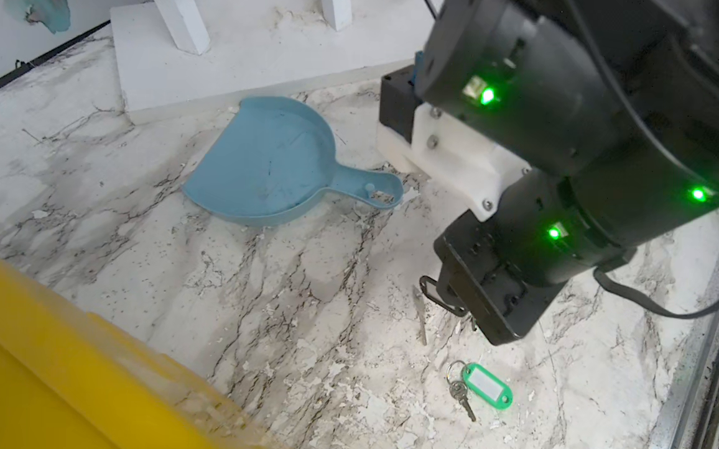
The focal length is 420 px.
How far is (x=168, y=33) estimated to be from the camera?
1.740ft

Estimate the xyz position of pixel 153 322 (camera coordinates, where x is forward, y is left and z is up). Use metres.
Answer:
(0.388, 0.166, -0.079)

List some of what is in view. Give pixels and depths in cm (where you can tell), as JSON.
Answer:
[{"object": "yellow cabinet", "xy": [41, 439], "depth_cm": 13.8}, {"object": "blue dustpan", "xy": [273, 161], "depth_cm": 45.7}, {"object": "black-tagged key", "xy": [431, 295]}]

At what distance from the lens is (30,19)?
538 millimetres

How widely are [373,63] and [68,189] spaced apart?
0.319 m

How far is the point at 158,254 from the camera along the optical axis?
41.9cm

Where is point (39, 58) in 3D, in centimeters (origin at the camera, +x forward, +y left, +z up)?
(55.2, 32.9, 16.1)

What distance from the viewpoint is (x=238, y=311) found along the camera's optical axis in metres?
0.387

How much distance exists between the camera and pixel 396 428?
329 mm

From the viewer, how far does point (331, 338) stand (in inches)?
14.54

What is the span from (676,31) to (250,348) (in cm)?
35.1

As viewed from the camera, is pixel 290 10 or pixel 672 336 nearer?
pixel 672 336

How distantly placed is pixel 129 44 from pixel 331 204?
27.4 cm

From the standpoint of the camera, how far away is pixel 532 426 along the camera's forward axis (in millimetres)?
320

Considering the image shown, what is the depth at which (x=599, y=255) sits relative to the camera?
156 millimetres

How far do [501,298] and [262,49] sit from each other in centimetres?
42.6

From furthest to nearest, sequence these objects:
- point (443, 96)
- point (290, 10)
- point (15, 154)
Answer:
1. point (290, 10)
2. point (15, 154)
3. point (443, 96)
